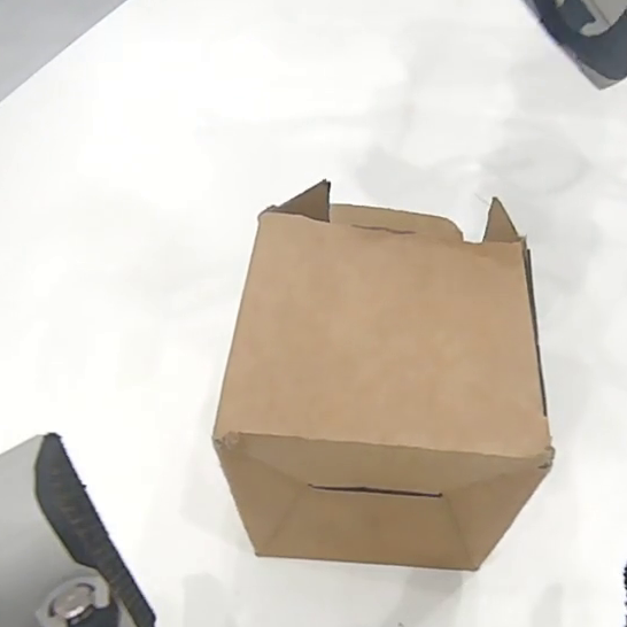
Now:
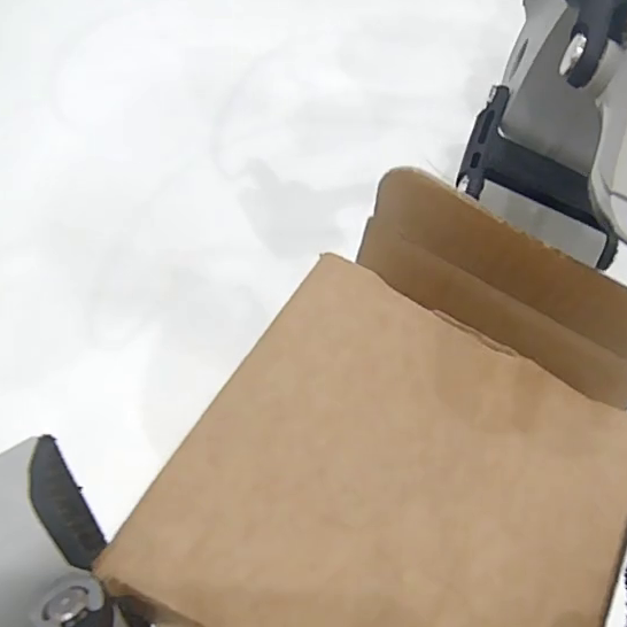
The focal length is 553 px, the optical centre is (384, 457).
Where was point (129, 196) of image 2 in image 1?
[215, 255]
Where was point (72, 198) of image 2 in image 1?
[169, 260]
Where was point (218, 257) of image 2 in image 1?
hidden
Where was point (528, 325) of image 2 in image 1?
moved
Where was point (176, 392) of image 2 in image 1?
hidden
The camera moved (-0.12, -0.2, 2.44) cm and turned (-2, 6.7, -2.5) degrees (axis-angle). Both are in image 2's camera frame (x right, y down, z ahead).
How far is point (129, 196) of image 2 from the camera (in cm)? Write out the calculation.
Same point in image 1: (215, 255)
Lens distortion: too large to triangulate
Depth ≈ 22.4 cm
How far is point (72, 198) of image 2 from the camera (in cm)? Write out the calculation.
Same point in image 1: (169, 260)
Lens distortion: too large to triangulate
Depth ≈ 21.7 cm
